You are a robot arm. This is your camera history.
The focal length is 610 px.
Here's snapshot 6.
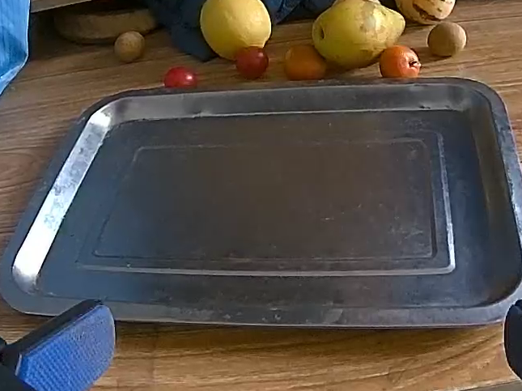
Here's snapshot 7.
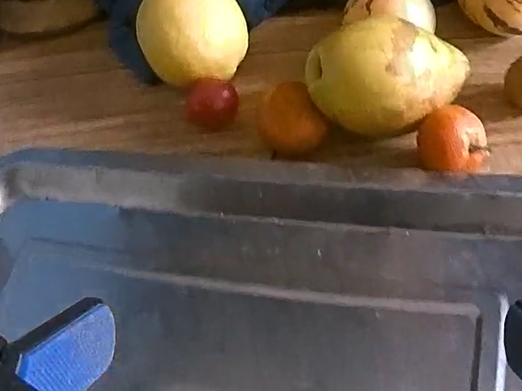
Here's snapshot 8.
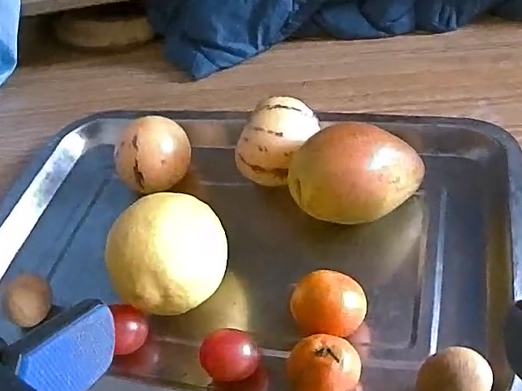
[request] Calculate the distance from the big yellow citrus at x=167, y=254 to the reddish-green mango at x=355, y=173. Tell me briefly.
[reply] I get 97 mm.
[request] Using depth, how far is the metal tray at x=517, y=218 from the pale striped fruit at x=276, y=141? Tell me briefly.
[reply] roughly 130 mm
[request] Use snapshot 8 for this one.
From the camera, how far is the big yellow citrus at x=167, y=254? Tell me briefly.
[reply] Close to 252 mm.
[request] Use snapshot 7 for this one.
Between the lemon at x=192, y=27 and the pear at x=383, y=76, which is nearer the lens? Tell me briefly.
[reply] The pear sits closer.
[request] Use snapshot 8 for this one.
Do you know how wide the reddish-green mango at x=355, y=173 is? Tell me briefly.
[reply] It's about 61 mm across.
